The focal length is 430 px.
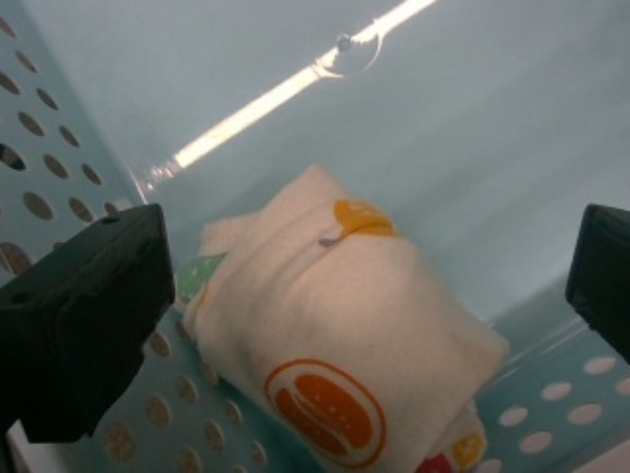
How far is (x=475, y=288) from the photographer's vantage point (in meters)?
0.154

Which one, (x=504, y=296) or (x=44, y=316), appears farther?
(x=504, y=296)

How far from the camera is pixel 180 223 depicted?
0.556 ft

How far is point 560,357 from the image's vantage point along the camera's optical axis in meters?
0.146

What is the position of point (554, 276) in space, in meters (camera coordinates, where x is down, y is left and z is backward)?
(0.015, -0.087, -0.150)

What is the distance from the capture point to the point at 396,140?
15.7cm

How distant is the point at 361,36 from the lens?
15.8 centimetres

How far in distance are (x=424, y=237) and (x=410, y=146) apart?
34mm

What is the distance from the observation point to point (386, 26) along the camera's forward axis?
0.157 m

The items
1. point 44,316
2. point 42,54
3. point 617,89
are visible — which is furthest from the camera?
point 42,54

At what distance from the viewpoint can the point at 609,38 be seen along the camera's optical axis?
144 mm

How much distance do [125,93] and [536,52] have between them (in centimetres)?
15.5

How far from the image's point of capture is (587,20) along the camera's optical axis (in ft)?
0.477

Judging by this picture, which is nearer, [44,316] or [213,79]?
[44,316]

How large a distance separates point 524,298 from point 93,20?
0.195 metres

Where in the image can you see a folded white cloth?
(337,316)

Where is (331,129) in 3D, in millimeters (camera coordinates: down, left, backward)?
(-40, -7, -161)

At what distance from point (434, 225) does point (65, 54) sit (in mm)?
156
